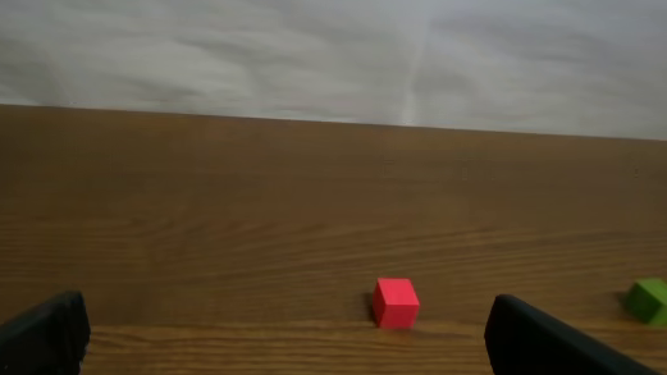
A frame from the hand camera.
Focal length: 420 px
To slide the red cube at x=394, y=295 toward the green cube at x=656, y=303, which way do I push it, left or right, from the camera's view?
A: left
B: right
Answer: B: right
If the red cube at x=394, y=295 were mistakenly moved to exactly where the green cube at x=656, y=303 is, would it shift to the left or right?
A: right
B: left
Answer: A: right
